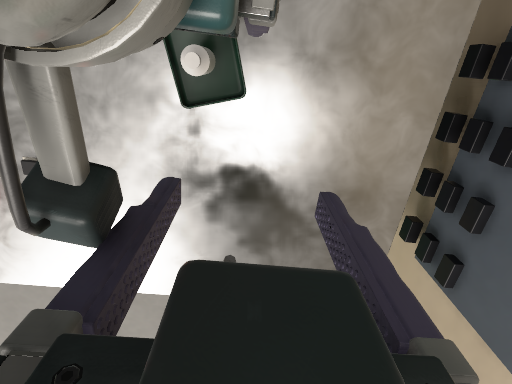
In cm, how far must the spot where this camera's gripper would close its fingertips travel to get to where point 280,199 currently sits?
35.1

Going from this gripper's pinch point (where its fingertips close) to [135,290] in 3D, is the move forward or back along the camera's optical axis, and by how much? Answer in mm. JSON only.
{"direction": "back", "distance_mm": 69}

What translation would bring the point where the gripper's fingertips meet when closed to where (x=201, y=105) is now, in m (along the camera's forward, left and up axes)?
(0.258, 0.078, 0.133)

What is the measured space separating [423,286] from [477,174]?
316mm

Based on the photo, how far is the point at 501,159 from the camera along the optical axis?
18.65 inches

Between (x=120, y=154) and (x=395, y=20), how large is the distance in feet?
1.529

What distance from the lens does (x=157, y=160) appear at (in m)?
0.483

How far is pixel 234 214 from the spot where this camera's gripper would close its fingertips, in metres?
0.363

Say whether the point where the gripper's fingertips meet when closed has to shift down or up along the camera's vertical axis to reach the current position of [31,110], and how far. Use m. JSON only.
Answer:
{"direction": "up", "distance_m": 0.024}

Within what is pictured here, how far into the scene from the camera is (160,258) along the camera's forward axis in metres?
0.567

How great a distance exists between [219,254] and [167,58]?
35.7 centimetres

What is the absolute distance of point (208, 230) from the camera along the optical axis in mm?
542

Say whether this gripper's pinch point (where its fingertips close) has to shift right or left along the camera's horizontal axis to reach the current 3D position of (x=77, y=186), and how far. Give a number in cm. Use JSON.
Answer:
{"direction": "left", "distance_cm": 5.2}

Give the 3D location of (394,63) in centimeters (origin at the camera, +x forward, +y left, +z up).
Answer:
(42.5, -20.6, 19.2)

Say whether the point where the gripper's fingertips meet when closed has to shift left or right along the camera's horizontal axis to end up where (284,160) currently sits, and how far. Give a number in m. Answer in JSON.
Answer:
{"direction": "right", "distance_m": 0.052}

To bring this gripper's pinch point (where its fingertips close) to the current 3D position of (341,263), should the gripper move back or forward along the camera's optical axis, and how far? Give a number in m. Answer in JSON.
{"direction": "back", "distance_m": 0.047}

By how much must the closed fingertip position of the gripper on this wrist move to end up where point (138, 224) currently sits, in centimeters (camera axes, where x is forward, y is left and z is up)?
(-5.5, 4.3, -1.0)

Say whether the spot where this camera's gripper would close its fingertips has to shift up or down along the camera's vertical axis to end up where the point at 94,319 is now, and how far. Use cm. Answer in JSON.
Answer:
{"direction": "down", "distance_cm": 3.0}

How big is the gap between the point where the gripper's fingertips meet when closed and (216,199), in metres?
0.353

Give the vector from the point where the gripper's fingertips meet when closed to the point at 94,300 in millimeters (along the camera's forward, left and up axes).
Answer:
(-90, 41, -27)
